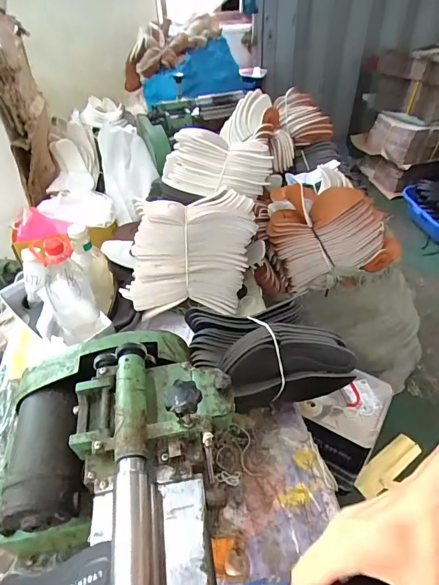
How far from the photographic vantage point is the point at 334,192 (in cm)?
90.7

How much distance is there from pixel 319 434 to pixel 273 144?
81.3 cm

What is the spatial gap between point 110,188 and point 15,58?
420 millimetres

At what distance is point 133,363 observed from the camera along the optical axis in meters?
0.490

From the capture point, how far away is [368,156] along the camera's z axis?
2333mm

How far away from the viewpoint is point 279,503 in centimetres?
60.7

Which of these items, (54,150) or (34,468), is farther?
(54,150)

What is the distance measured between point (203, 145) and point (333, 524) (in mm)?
846

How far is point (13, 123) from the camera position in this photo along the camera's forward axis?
1.019 meters

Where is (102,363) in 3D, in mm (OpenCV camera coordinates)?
(-155, 94, 515)

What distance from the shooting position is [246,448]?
66.6 centimetres

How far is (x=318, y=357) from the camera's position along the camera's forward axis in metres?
0.675

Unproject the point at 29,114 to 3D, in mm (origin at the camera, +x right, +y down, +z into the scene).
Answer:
(-527, -494, 1075)

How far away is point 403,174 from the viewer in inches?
92.09

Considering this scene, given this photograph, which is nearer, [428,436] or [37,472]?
[37,472]

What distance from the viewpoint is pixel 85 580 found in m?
0.375

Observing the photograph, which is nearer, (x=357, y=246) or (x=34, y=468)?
(x=34, y=468)

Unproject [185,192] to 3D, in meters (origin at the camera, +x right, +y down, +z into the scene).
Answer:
(-0.085, -0.254, 0.985)

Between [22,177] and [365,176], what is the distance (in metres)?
1.977

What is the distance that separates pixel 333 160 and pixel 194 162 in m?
0.367

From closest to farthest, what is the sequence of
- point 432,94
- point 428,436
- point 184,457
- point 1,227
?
point 184,457, point 1,227, point 428,436, point 432,94

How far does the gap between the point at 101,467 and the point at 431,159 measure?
2413 millimetres

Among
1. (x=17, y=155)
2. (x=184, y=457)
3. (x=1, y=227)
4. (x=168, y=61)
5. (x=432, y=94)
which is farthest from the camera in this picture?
(x=432, y=94)
